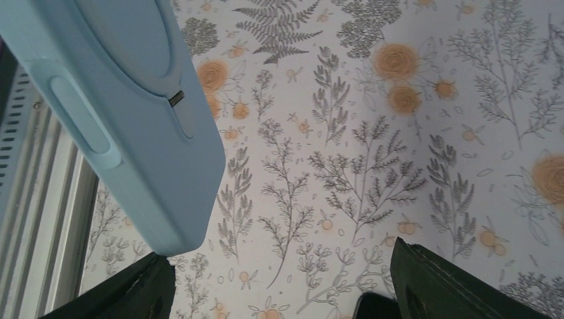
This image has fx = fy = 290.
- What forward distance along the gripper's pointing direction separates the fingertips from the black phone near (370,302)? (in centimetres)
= 9.1
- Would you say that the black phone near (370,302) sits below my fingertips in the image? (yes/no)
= yes
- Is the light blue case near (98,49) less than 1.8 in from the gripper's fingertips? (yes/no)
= no
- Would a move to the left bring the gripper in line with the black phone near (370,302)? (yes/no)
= no
